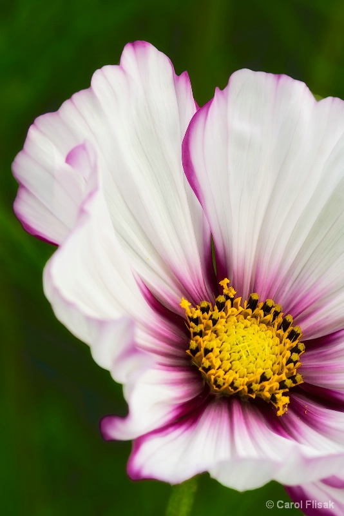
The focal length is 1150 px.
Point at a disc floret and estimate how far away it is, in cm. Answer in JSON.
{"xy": [245, 346], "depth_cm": 11.6}
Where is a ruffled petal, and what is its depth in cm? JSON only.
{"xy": [127, 171], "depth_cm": 11.3}
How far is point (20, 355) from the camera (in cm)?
12.4
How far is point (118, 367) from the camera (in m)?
0.091
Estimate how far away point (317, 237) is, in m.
0.123
